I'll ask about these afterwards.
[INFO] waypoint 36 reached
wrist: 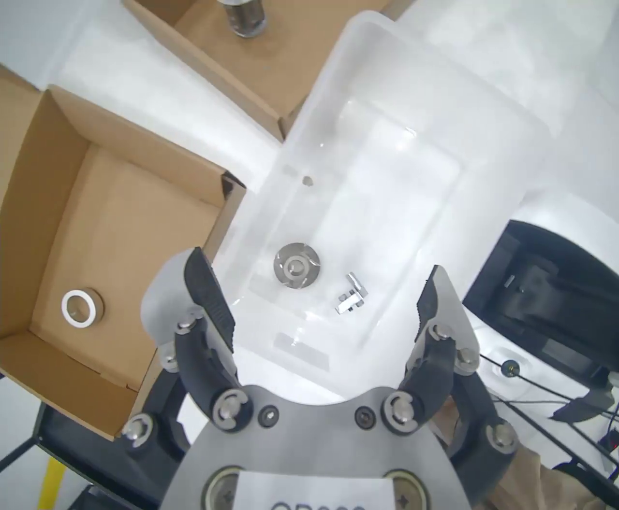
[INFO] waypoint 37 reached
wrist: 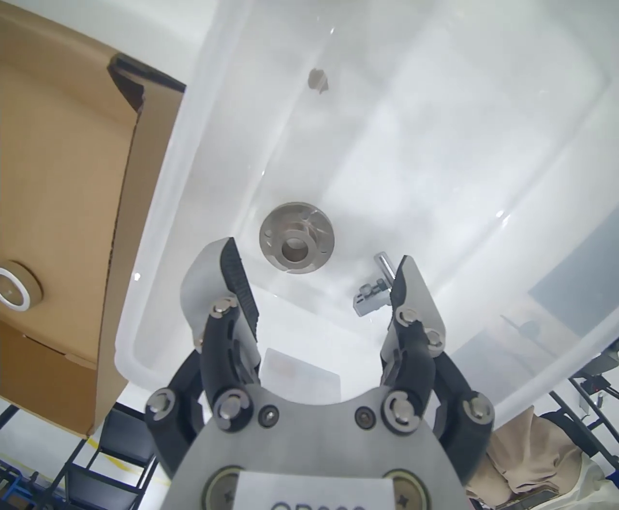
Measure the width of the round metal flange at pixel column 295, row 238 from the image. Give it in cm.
5.4 cm
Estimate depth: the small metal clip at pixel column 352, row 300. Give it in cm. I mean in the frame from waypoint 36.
27.7 cm
